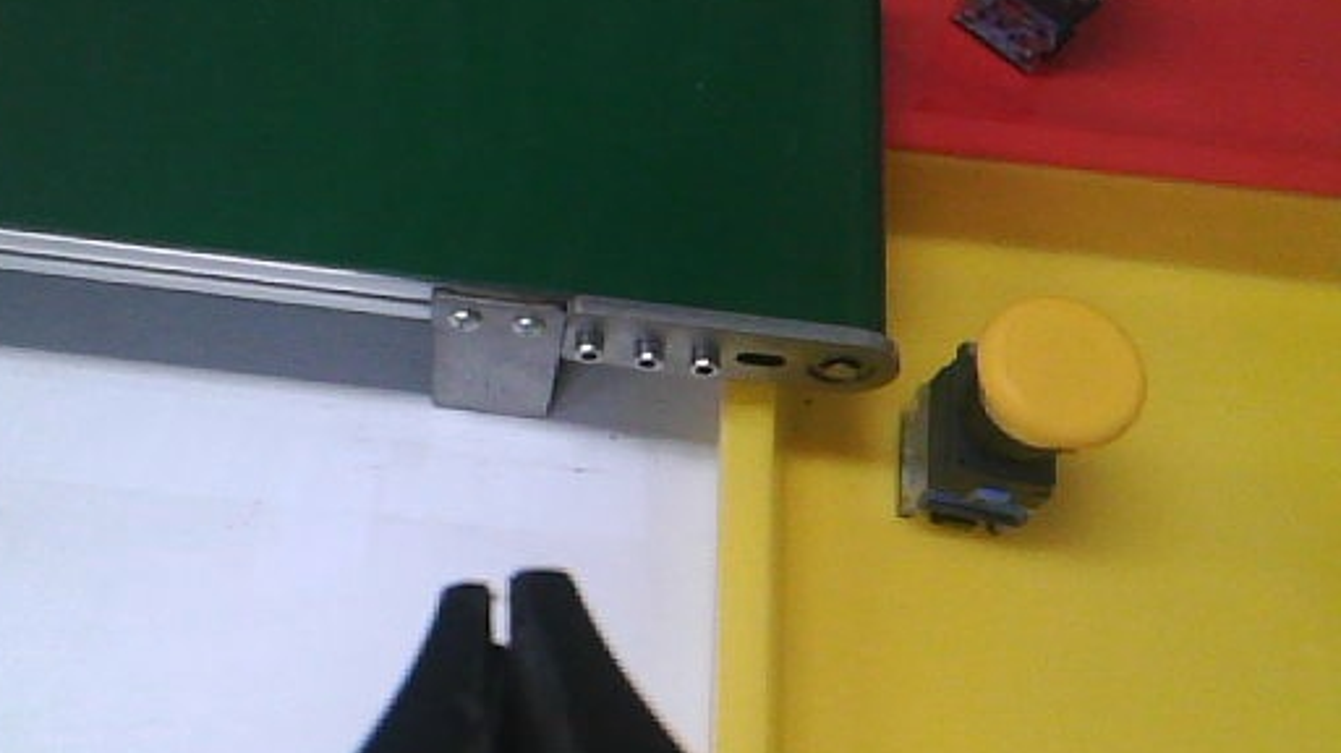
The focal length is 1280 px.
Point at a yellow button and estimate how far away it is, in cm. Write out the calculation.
Pixel: (1059, 369)
Opposite edges: (978, 373), (1143, 373)
Span in the image = 1143 − 978 = 165 px
Real span ≈ 3.7 cm
Distance from the camera = focal length × real span ÷ span in the image = 1280 × 3.7 ÷ 165 = 28.7 cm
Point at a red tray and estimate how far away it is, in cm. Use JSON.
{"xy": [1203, 77], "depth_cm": 43.0}
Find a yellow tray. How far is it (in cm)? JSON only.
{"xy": [1046, 743], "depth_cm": 33.3}
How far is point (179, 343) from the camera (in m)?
0.377
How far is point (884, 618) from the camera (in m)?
0.347
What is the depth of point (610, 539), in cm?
35.6
